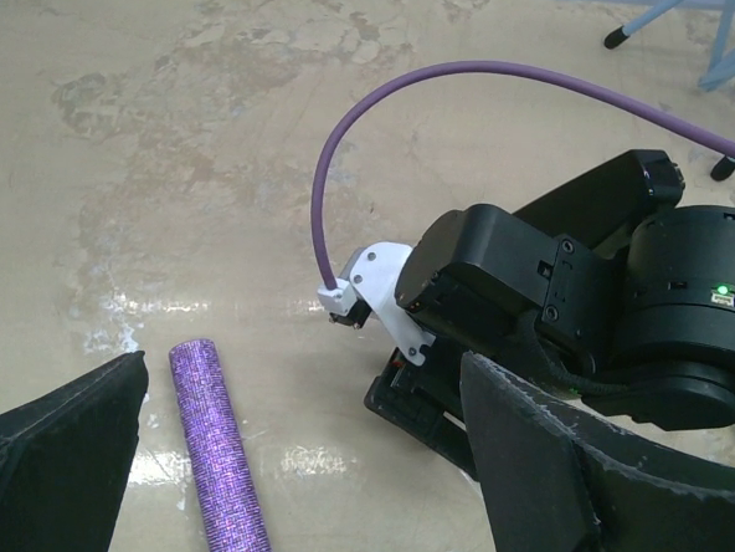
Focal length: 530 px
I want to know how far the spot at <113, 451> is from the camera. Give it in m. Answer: 0.118
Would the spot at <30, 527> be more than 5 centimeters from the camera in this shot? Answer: yes
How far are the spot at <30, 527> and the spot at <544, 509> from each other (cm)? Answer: 8.6
